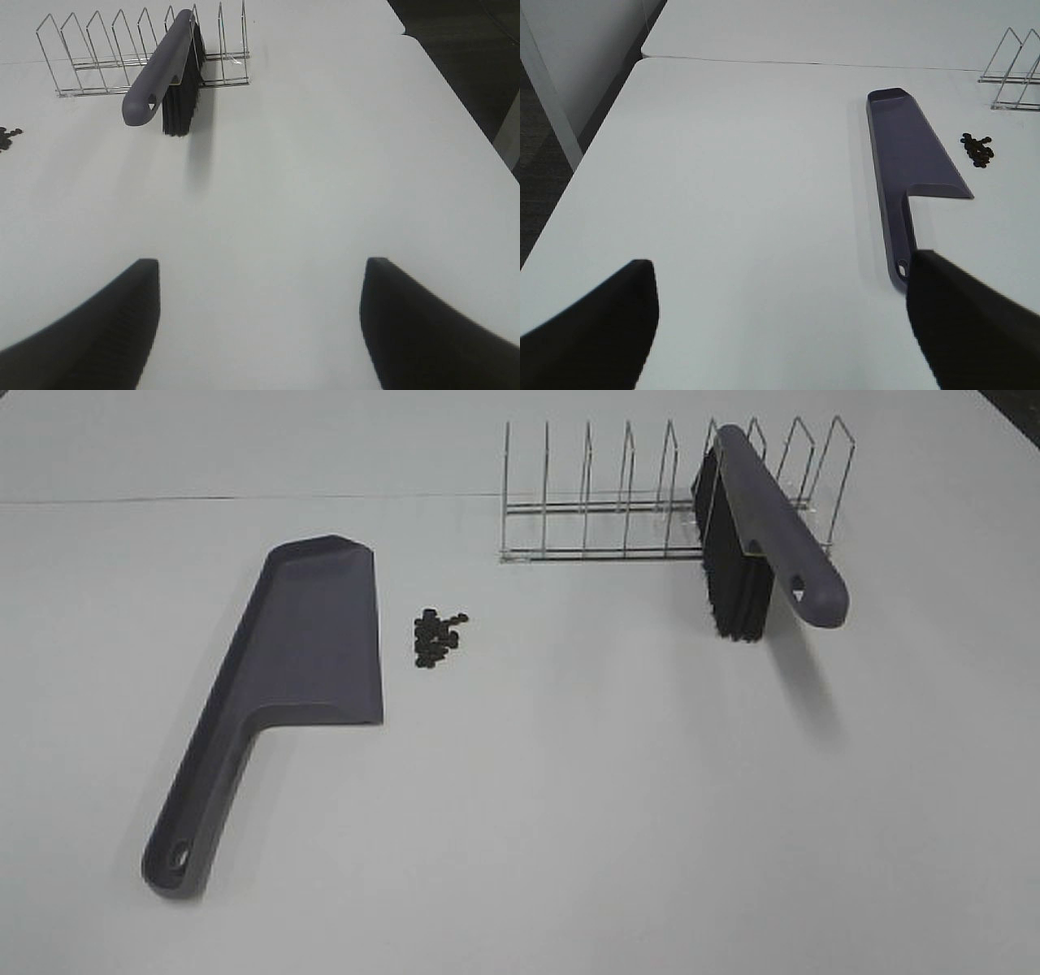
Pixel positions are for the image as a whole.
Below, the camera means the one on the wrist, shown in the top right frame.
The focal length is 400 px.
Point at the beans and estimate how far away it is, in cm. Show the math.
Position in the image: (979, 150)
Edges: (965, 150), (992, 150)
Size in the image = 992 - 965 = 27 px
Real size ≈ 3.7 cm
Distance = focal length · real size / size in the image = 400 · 3.7 / 27 = 54.8 cm
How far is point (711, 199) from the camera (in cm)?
48.9
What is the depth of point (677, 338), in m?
0.375
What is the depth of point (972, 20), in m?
0.833
